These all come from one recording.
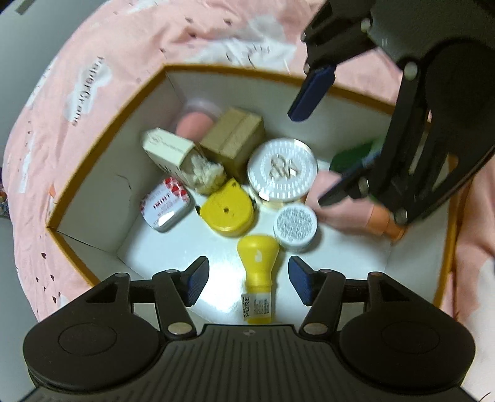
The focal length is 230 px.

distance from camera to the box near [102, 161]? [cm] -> Around 18.9cm
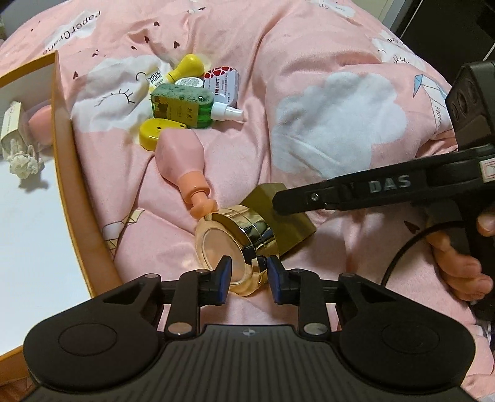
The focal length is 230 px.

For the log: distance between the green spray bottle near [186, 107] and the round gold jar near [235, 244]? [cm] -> Around 17.8cm
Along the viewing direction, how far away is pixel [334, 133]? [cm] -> Around 20.3cm
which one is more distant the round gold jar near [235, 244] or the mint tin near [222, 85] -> The mint tin
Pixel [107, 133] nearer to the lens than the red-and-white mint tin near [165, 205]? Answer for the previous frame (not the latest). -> Yes
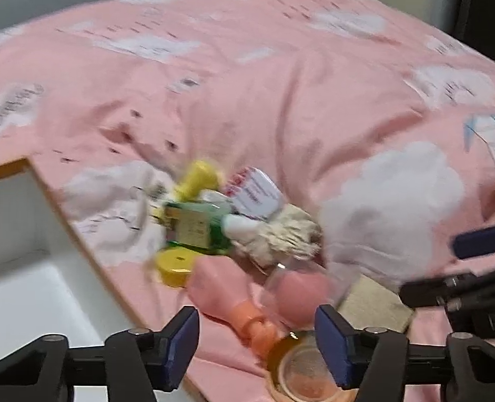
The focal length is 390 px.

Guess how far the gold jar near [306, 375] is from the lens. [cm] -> Around 26.9cm
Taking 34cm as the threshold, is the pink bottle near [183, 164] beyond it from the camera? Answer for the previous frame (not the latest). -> No
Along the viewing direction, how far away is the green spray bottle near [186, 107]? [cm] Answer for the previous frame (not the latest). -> Around 24.2cm
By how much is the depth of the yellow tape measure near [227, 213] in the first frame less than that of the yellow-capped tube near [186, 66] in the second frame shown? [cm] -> 3.6cm
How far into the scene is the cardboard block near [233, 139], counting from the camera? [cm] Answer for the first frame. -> Around 21.7cm
